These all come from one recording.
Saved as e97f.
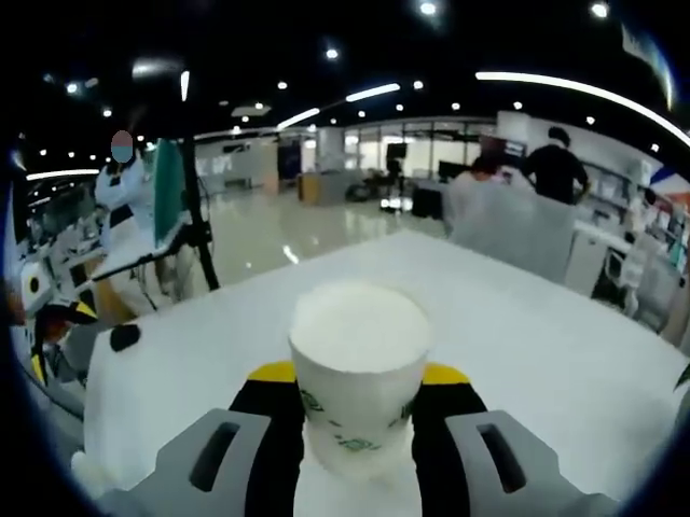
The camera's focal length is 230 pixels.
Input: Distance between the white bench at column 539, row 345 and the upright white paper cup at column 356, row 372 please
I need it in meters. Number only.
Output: 0.47
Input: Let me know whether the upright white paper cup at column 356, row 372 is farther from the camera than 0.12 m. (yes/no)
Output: No
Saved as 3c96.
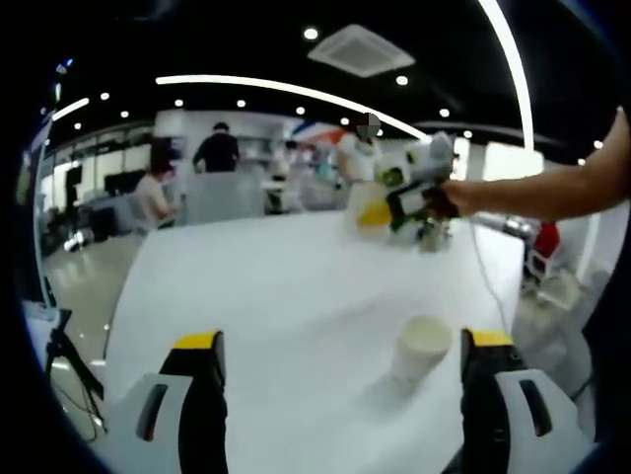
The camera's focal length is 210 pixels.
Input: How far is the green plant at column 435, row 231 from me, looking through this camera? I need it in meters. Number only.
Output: 0.84
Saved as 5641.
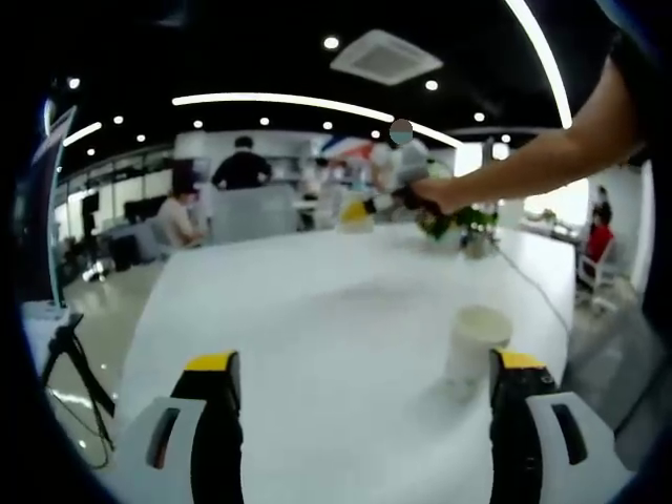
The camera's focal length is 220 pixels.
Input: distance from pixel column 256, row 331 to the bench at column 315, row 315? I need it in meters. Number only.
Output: 0.12
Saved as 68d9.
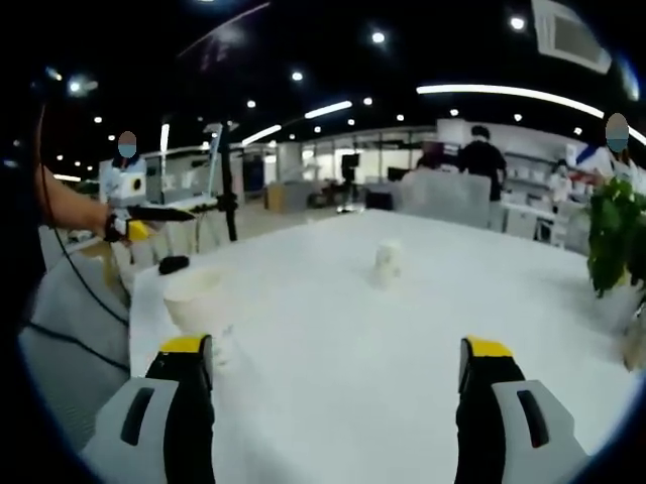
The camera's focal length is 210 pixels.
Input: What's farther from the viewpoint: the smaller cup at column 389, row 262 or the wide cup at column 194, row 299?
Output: smaller cup
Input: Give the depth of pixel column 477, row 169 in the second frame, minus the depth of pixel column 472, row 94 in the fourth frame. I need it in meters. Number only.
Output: 1.62
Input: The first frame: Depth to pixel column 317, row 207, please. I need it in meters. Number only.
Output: 5.15
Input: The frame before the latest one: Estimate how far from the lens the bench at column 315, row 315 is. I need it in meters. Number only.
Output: 0.43
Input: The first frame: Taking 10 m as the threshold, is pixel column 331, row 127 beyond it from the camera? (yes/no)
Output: No
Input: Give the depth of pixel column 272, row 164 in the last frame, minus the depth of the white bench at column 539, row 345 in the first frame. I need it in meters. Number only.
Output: 5.39
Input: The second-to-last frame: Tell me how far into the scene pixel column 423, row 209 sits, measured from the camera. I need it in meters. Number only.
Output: 0.40
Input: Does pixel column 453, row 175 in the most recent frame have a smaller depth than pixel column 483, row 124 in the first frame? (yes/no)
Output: Yes
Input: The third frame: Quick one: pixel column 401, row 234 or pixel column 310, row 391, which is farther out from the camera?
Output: pixel column 401, row 234
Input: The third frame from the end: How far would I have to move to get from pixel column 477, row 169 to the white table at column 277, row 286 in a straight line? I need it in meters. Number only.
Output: 5.88
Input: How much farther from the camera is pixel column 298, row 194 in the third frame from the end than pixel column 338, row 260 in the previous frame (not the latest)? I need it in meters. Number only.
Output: 1.98
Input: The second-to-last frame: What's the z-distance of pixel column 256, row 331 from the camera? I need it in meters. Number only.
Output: 0.36
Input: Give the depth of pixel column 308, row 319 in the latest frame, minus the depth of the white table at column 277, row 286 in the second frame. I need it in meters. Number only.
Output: -0.19
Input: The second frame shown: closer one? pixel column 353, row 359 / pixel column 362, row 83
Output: pixel column 353, row 359
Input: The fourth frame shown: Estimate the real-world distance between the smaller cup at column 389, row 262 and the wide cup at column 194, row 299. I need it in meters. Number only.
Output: 0.31
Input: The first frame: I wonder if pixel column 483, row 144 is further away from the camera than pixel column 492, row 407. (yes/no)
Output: Yes
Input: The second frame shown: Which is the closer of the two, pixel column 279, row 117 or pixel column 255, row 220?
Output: pixel column 255, row 220
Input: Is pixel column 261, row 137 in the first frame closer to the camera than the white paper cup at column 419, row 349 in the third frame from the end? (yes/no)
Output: No
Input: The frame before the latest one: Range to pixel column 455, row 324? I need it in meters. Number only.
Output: 0.22
